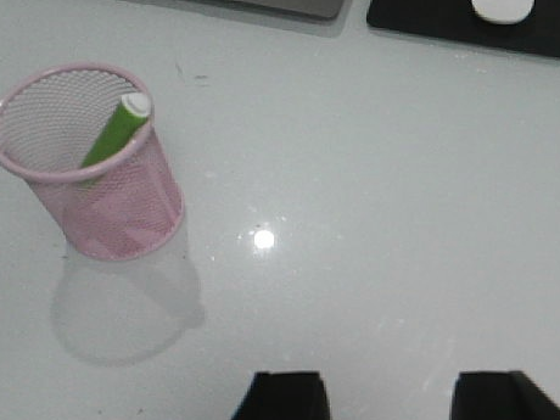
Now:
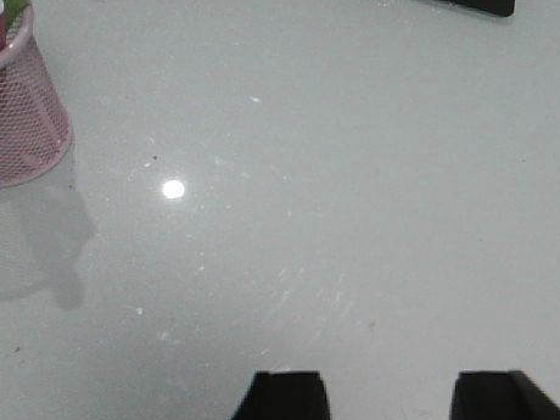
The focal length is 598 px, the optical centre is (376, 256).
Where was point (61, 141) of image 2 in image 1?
[176, 216]
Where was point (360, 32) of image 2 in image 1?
[441, 89]
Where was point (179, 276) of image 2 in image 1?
[281, 334]
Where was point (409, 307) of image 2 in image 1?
[503, 357]
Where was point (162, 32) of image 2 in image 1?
[259, 108]
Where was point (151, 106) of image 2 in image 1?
[252, 177]
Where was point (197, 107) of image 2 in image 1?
[292, 174]
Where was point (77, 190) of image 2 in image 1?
[190, 258]
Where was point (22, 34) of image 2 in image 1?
[144, 130]
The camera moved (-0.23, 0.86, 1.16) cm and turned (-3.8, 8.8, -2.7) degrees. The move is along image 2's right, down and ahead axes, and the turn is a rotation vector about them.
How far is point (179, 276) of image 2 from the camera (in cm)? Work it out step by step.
Same point in image 1: (281, 334)
Lens distortion: small
Without the rotation = (281, 334) rotated by (3.8, -8.8, 2.7) degrees = (182, 289)
Disparity in y = 289 - 276 = 13 px
Pixels from centre = 289 - 256 = 33 px
Depth = (focal length * move down - pixels from centre * move ahead) / disparity = (598 * 0.86 - 33 * 1.16) / 13 = (514.28 - 38.28) / 13 = 476 / 13 = 36.6 cm
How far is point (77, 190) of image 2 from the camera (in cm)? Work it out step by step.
Same point in image 1: (190, 258)
Lens distortion: small
Without the rotation = (190, 258) rotated by (3.8, -8.8, 2.7) degrees = (84, 205)
Disparity in y = 205 - 190 = 15 px
Pixels from centre = 205 - 256 = -51 px
Depth = (focal length * move down - pixels from centre * move ahead) / disparity = (598 * 0.86 - (-51) * 1.16) / 15 = (514.28 - (-59.16)) / 15 = 573.44 / 15 = 38.2 cm
